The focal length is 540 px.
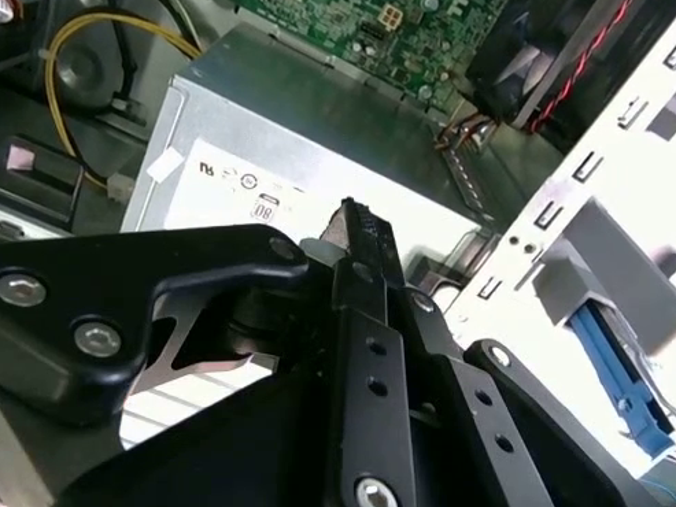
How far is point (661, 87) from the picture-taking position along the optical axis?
0.182 m

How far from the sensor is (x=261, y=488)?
2.61 inches

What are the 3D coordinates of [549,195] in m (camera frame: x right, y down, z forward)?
(0.078, -0.021, 0.203)

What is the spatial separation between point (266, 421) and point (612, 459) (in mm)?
61

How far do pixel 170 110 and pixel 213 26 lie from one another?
153mm

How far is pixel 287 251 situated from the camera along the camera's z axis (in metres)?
0.114

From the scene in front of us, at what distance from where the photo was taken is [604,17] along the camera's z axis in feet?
0.599

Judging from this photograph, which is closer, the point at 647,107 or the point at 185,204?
the point at 647,107

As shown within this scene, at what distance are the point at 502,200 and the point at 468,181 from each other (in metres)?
0.019

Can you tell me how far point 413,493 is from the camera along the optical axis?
0.065m

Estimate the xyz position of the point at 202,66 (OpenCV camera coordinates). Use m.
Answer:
(-0.055, -0.075, 0.219)

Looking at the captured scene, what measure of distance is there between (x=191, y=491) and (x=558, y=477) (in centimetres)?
6.5

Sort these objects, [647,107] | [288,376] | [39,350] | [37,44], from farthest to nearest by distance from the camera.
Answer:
[37,44] > [647,107] > [288,376] > [39,350]

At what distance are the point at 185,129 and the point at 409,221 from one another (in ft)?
0.311

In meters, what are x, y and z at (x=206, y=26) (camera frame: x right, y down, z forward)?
(-0.080, -0.137, 0.328)

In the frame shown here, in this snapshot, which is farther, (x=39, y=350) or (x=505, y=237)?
(x=505, y=237)

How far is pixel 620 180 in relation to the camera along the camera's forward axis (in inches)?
14.81

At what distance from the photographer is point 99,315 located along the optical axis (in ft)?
0.247

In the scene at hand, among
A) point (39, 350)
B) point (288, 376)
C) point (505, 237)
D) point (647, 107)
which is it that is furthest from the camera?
point (505, 237)

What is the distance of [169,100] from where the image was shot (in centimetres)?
20.0

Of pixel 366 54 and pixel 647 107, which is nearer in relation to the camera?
pixel 647 107

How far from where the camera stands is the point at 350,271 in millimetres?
121

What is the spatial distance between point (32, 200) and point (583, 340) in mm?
337
